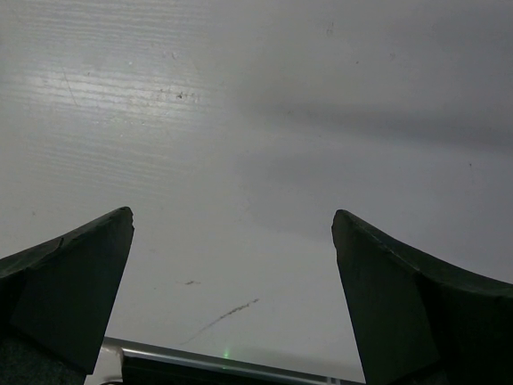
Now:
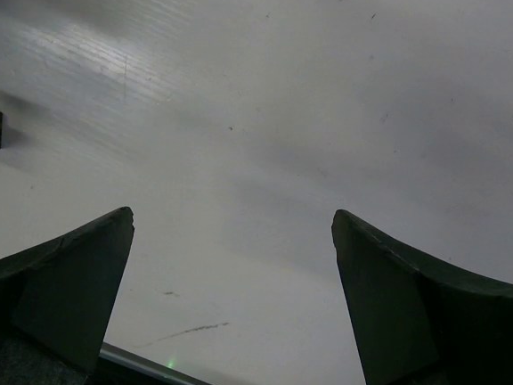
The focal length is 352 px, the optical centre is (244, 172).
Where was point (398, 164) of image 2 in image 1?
[366, 75]
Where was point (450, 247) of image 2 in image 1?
[464, 152]
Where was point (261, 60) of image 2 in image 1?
[179, 14]
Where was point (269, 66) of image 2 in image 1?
[189, 17]
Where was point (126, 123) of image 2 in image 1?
[85, 125]
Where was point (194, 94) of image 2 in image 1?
[132, 74]
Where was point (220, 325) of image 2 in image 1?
[251, 303]
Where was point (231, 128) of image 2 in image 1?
[179, 96]
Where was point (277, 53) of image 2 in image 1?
[192, 1]
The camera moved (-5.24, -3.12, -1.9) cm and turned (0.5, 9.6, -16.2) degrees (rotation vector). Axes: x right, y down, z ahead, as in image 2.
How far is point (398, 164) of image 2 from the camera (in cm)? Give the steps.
Same point in image 1: (366, 75)
Lens distortion: small
Corrected for the turn = (366, 75) rotated by (-0.5, -9.6, 16.2) degrees = (324, 111)
Disparity in x = 324 − 398 = -74 px
Pixels from centre = 324 − 244 = 80 px
Depth = (focal length × move right − pixels from centre × move ahead) ÷ disparity = (352 × (-5.24) − 80 × (-1.9)) ÷ (-74) = (-1844.48 − (-152)) ÷ (-74) = -1692.48 ÷ (-74) = 22.9 cm
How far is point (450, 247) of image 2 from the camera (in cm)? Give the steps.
Same point in image 1: (464, 152)
Lens distortion: small
Corrected for the turn = (464, 152) rotated by (-0.5, -9.6, 16.2) degrees = (387, 206)
Disparity in x = 387 − 450 = -63 px
Pixels from centre = 387 − 244 = 143 px
Depth = (focal length × move right − pixels from centre × move ahead) ÷ disparity = (352 × (-5.24) − 143 × (-1.9)) ÷ (-63) = (-1844.48 − (-271.7)) ÷ (-63) = -1572.78 ÷ (-63) = 25.0 cm
